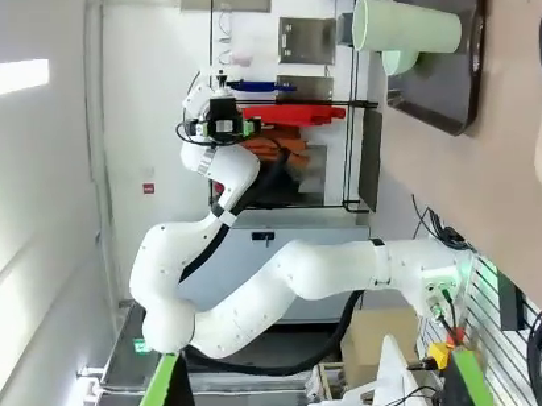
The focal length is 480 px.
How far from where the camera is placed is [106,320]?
4050 mm

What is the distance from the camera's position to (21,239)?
257.6cm

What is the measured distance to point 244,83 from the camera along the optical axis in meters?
3.94

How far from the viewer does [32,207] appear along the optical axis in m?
2.72

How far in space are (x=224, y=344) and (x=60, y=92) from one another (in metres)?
2.78

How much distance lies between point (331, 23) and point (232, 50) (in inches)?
34.45

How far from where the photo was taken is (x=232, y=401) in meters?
3.70

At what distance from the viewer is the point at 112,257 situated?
4266mm

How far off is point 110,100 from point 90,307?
5.663 feet

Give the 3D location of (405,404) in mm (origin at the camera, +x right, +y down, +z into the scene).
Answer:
(345, 522, 1131)

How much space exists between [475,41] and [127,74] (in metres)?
3.63

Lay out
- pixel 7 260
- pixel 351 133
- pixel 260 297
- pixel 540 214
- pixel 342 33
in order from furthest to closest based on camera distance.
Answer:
pixel 351 133, pixel 342 33, pixel 7 260, pixel 260 297, pixel 540 214

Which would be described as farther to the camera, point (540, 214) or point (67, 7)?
point (67, 7)

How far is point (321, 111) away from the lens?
4.05 meters

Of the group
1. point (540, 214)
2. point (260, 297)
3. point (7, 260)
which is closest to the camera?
point (540, 214)

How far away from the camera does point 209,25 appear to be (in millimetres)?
3761

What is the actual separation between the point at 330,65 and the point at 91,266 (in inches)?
103.66

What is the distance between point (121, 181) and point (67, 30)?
1441 mm

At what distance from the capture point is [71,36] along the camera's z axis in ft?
10.48

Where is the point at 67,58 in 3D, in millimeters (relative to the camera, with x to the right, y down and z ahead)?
(-1477, -1054, 3160)

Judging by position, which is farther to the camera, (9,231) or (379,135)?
(379,135)

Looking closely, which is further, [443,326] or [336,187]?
[336,187]

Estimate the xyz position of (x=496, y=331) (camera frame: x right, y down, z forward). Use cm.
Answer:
(43.1, 24.4, 82.2)
